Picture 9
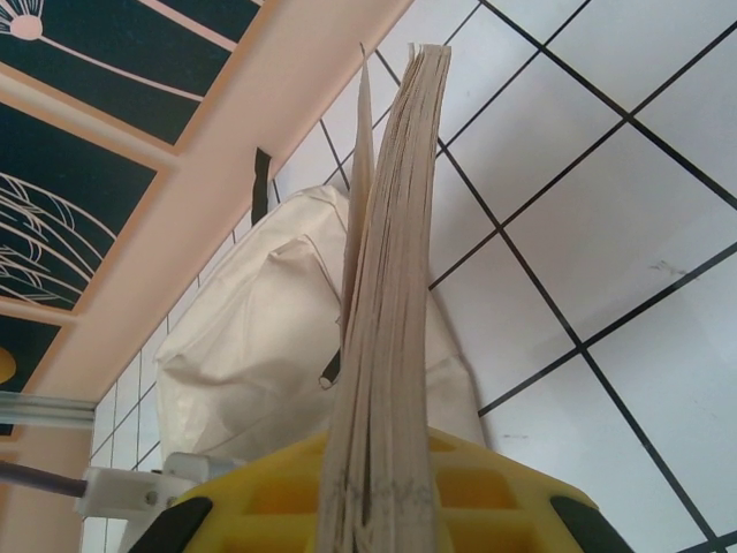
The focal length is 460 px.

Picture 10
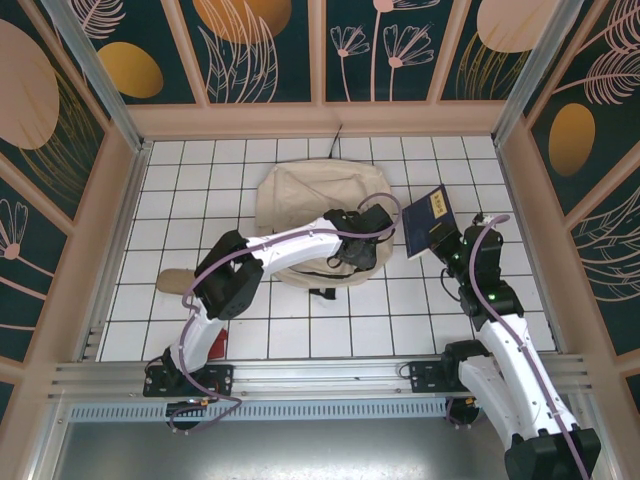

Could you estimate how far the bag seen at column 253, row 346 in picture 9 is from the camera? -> From the lens, the bag seen at column 253, row 346 in picture 9 is about 40.4 cm away.
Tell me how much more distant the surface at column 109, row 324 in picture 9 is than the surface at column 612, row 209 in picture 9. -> From the viewpoint, the surface at column 109, row 324 in picture 9 is farther than the surface at column 612, row 209 in picture 9 by approximately 49.0 cm.
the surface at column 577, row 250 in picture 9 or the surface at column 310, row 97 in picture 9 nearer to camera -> Of the surface at column 577, row 250 in picture 9 and the surface at column 310, row 97 in picture 9, the one in front from the camera's view is the surface at column 577, row 250 in picture 9.
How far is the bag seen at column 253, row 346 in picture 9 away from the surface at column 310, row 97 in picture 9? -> The distance from the bag seen at column 253, row 346 in picture 9 to the surface at column 310, row 97 in picture 9 is 32.0 cm.
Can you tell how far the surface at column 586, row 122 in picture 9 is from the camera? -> The surface at column 586, row 122 in picture 9 sits 28.9 cm from the camera.
